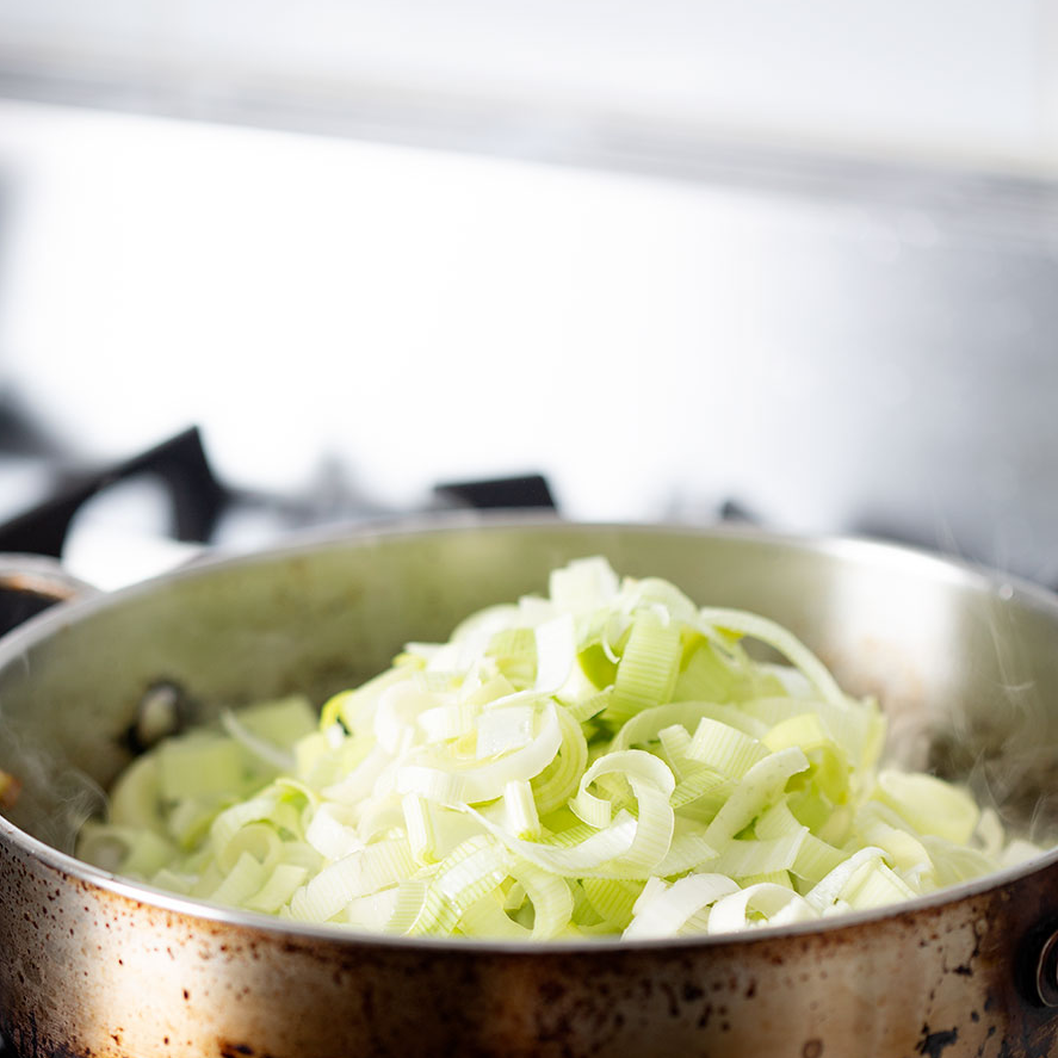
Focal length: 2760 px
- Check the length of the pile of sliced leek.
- 0.21 m
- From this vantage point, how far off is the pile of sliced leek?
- 0.60 m
